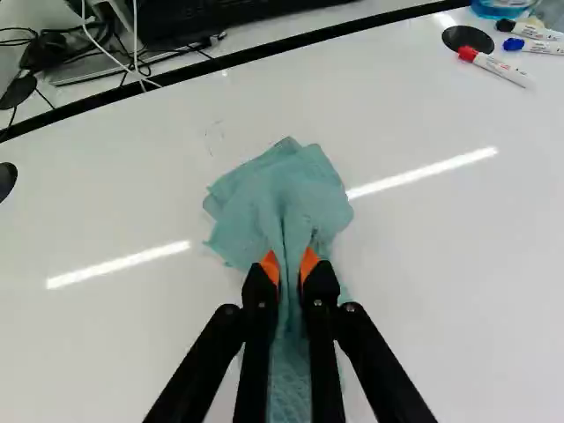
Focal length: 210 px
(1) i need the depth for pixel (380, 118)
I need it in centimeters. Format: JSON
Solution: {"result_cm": 30.7}
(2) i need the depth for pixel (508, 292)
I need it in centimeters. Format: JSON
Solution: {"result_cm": 21.3}
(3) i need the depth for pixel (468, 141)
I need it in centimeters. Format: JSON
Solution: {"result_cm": 28.3}
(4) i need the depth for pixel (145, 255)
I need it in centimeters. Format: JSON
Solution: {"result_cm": 25.2}
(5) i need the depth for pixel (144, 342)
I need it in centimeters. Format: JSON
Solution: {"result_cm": 21.2}
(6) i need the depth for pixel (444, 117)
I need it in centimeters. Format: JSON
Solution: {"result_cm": 30.0}
